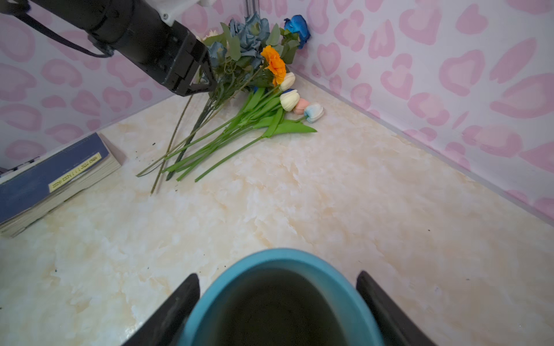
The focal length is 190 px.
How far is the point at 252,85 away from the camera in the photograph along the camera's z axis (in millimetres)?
458

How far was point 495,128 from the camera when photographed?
0.320 metres

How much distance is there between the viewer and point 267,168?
37.7cm

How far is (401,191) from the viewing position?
34.1 centimetres

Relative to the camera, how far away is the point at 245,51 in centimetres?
43.5

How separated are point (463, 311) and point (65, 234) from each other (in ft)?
1.945

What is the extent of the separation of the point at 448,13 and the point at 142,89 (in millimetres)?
679

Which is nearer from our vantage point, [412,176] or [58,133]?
[412,176]

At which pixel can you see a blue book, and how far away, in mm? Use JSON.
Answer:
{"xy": [50, 179], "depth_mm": 356}

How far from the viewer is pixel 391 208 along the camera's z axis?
1.063 feet

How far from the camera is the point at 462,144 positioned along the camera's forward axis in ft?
1.204

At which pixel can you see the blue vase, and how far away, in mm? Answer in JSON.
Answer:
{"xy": [278, 254], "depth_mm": 77}

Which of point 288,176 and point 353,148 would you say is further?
point 353,148

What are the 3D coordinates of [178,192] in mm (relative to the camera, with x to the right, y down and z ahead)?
(-177, 31, 354)

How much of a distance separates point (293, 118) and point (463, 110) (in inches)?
12.17

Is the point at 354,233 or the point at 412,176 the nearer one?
the point at 354,233

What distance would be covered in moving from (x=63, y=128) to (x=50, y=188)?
0.221m

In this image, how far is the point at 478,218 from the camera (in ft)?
1.018

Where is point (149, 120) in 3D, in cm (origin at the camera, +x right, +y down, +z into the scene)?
(-30.1, -11.9, 46.2)

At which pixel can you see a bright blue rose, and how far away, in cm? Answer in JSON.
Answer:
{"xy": [296, 25], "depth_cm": 45.8}
